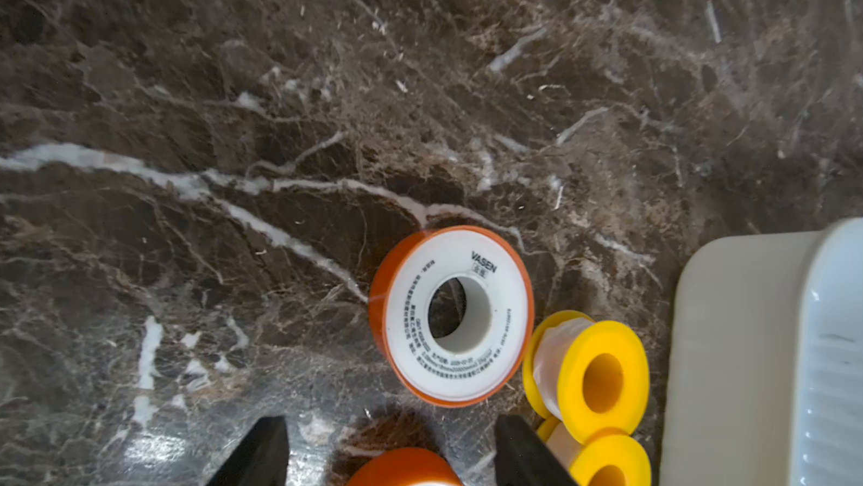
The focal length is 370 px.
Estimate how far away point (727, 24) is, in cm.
24.3
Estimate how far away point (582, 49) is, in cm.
20.7
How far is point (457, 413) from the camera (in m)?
0.18
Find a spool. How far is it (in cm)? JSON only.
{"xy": [459, 367], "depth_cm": 15.8}
